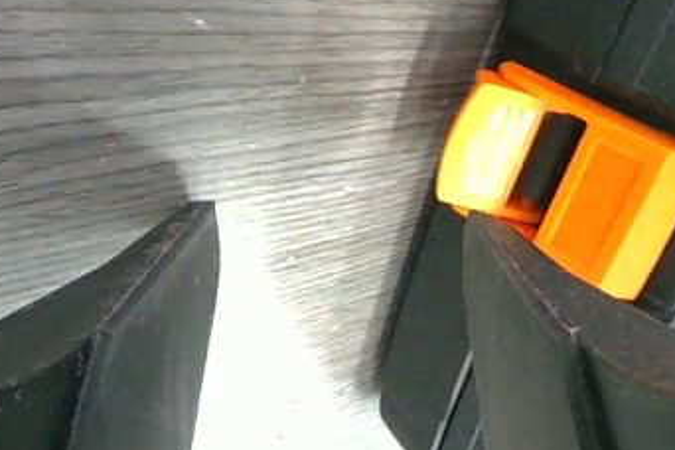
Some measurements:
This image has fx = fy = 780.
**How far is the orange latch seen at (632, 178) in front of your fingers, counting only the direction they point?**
0.4 inches.

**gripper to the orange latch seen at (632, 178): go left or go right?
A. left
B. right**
B. right

